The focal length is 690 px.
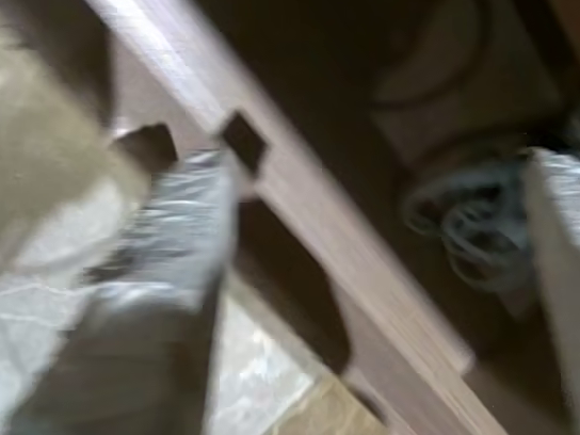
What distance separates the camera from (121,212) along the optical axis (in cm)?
62.3

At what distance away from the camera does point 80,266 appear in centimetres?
61.9

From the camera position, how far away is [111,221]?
2.043 ft

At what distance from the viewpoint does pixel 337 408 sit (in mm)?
742
